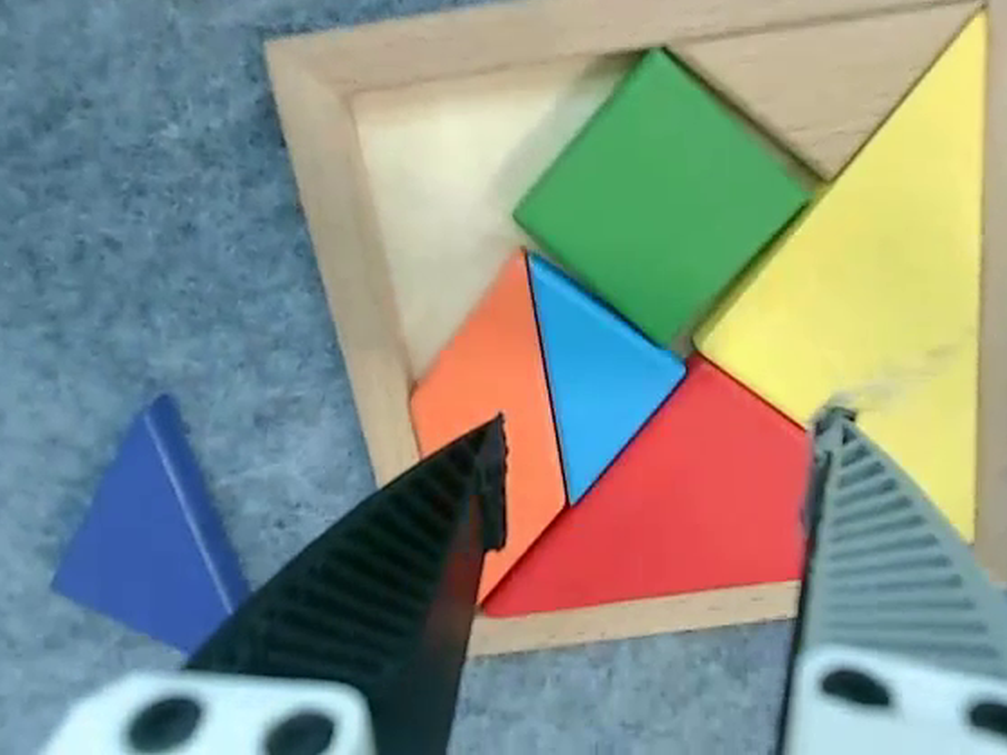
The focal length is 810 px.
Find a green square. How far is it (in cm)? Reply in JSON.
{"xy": [661, 194], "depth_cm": 13.1}
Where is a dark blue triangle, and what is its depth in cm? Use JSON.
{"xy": [141, 521], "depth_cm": 15.5}
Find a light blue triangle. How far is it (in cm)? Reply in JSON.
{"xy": [592, 367], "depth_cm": 14.3}
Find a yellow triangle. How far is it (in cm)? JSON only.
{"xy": [881, 286], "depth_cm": 13.7}
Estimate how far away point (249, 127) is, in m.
0.138
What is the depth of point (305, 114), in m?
0.131
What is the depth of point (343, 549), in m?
0.097
